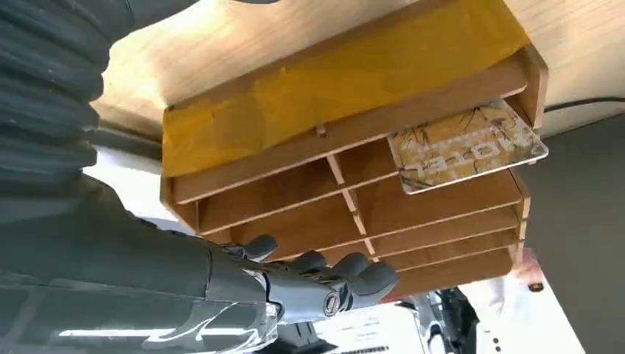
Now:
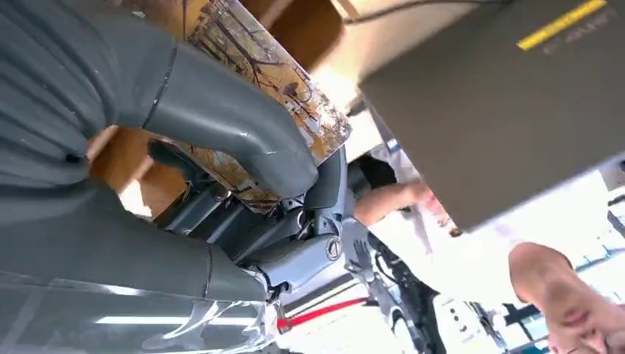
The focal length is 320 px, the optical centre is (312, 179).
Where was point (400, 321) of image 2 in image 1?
[438, 336]
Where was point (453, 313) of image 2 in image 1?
[496, 343]
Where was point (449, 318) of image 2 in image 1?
[490, 347]
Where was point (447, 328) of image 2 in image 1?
out of view
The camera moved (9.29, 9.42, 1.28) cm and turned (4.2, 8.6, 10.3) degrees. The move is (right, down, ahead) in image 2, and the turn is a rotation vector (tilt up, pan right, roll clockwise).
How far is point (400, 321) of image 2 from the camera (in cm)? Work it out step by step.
Match in image 1: (438, 336)
Lens distortion: small
Corrected for the turn = (438, 336) rotated by (-4.2, -8.6, -10.3) degrees = (416, 336)
Shift in x = 416 − 400 = 16 px
Pixels from centre = 416 − 312 = 104 px
Depth = (focal length × move right − pixels from centre × move ahead) / shift = (320 × 9.29 − 104 × 1.28) / 16 = (2972.8 − 133.12) / 16 = 2839.68 / 16 = 177.5 cm
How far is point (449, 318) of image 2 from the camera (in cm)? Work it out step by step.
Match in image 1: (490, 347)
Lens distortion: small
Corrected for the turn = (490, 347) rotated by (-4.2, -8.6, -10.3) degrees = (464, 334)
Shift in y = 334 − 318 = 16 px
Pixels from centre = 334 − 179 = 155 px
Depth = (focal length × move down − pixels from centre × move ahead) / shift = (320 × 9.42 − 155 × 1.28) / 16 = (3014.4 − 198.4) / 16 = 2816 / 16 = 176.0 cm
